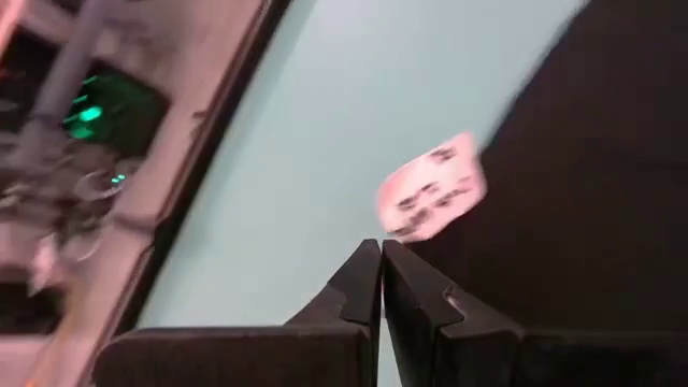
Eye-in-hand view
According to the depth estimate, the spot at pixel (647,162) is 5.2 inches from the camera.
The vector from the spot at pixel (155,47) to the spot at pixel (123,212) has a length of 51.3 inches.
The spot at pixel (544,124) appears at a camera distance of 6.3 inches.
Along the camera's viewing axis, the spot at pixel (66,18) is 79.4 inches out.
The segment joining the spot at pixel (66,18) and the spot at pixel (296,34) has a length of 99.4 inches.
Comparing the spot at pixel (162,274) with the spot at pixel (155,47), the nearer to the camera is the spot at pixel (162,274).
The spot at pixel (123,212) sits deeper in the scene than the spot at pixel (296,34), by 77.0 inches.
